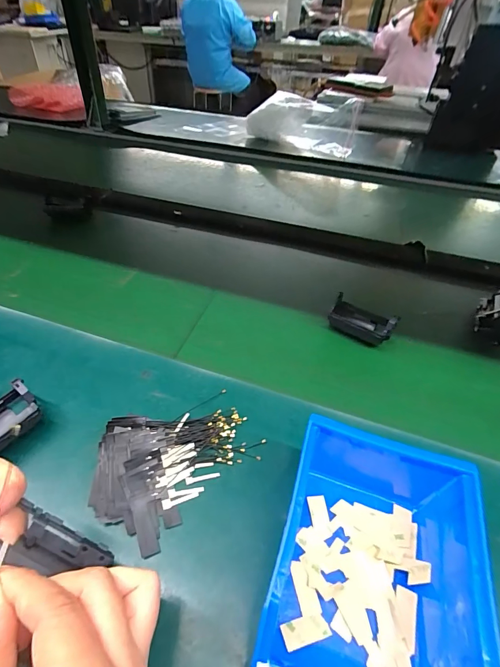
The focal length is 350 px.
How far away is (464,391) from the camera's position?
38.6 centimetres

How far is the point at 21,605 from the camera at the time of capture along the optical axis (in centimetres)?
13.7

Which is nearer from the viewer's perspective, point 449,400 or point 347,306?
point 449,400

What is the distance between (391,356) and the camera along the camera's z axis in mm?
415

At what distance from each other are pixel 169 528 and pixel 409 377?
288 mm

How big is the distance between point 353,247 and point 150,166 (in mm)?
525

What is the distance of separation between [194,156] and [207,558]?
2.746 ft

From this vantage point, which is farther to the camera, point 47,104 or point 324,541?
point 47,104

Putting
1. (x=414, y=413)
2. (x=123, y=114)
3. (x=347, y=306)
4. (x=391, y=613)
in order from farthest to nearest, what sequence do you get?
(x=123, y=114) > (x=347, y=306) > (x=414, y=413) > (x=391, y=613)

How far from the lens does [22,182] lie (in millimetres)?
676

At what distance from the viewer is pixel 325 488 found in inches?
11.21

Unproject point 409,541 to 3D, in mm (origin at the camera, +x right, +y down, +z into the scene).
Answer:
(112, 148, 265)

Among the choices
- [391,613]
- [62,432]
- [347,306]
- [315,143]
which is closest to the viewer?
[391,613]

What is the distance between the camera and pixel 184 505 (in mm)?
273

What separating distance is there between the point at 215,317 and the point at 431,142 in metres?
1.002

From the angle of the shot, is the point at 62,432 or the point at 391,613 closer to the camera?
the point at 391,613

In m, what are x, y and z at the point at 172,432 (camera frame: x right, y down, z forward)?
(-0.070, 0.086, 0.302)

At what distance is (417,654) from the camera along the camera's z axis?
22.5 centimetres

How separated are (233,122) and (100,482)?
1.103 meters

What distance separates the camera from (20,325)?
1.252 ft

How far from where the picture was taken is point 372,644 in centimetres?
22.5

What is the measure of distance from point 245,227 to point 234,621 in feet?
1.706

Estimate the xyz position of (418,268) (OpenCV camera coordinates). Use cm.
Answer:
(24.4, -9.7, 53.8)
